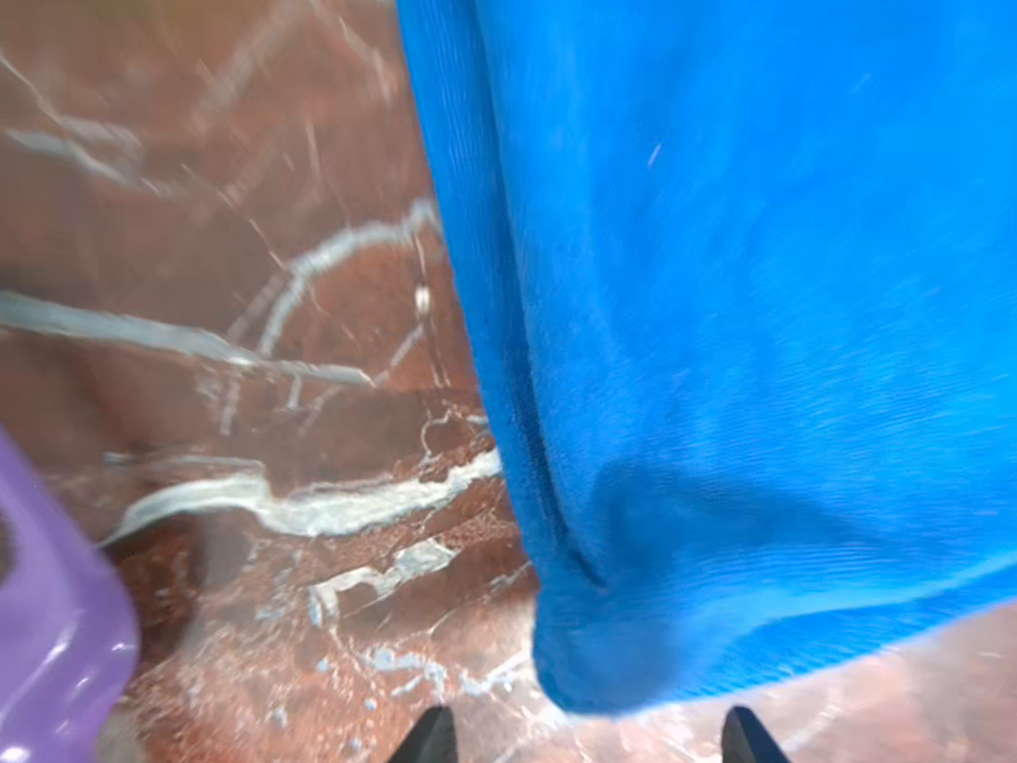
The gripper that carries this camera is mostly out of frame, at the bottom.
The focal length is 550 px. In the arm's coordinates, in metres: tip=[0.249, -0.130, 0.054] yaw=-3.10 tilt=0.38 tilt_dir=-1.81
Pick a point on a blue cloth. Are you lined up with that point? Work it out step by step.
Blue cloth: at (910, 236)
Where the gripper would land: (565, 621)
Error right in the image ≈ 0.082 m
Error up in the image ≈ 0.089 m
Image right, in the arm's axes = (cos(yaw), sin(yaw)) = (cos(-3.10), sin(-3.10)) = (-0.999, -0.042)
Image up, in the arm's axes = (-sin(yaw), cos(yaw)) = (0.042, -0.999)
Move = error right · image right + error up · image up = 0.082 · (-0.999, -0.042) + 0.089 · (0.042, -0.999) = (-0.078, -0.092) m
New position = tip + move = (0.249, -0.130) + (-0.078, -0.092) = (0.171, -0.222) m
Distance to move = √((-0.078)² + (-0.092)²) = 0.121 m
Lined up (within 0.02 m)? 0.121 ≥ 0.02, so no
